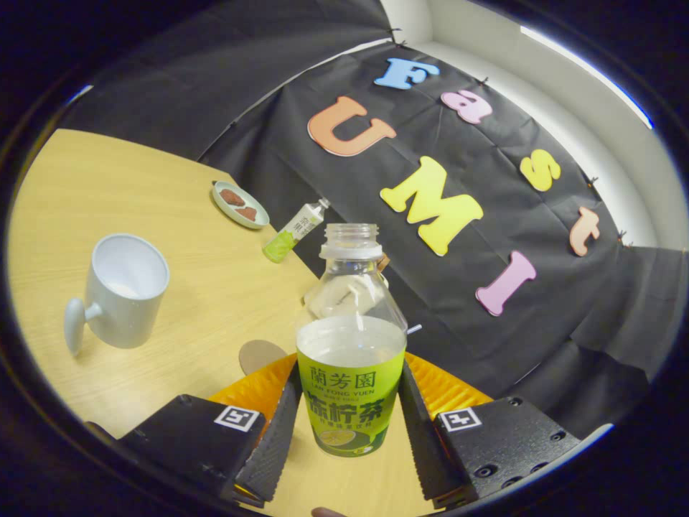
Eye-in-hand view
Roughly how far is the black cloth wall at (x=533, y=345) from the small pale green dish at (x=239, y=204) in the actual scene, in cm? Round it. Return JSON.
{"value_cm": 114}
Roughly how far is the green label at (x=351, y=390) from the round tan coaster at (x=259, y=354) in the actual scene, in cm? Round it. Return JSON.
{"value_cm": 24}
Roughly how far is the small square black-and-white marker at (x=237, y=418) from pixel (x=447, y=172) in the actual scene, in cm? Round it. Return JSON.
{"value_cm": 83}
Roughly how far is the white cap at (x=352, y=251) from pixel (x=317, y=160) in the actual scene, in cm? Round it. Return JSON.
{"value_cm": 72}
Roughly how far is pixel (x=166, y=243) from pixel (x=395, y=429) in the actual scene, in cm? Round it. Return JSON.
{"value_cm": 57}
